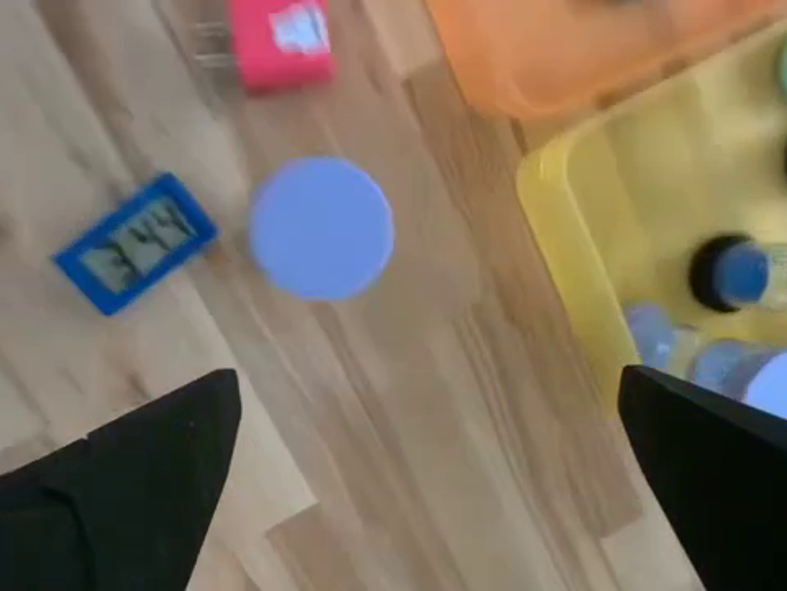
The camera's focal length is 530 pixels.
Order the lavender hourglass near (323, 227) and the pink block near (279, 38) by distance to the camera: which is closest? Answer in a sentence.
Of the lavender hourglass near (323, 227) and the pink block near (279, 38), nearest the camera position is the lavender hourglass.
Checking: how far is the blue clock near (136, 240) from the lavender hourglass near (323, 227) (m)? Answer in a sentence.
The direct distance between the blue clock near (136, 240) and the lavender hourglass near (323, 227) works out to 0.117 m.
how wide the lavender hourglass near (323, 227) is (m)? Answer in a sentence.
From the image, the width of the lavender hourglass near (323, 227) is estimated at 0.043 m.
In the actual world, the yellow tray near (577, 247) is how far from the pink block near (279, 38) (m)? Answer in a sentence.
The distance of the yellow tray near (577, 247) from the pink block near (279, 38) is about 0.151 m.
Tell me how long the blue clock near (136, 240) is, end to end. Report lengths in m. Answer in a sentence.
The physical length of the blue clock near (136, 240) comes to roughly 0.063 m.
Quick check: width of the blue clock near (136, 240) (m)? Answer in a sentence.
To grasp the blue clock near (136, 240), the gripper must open about 0.035 m.
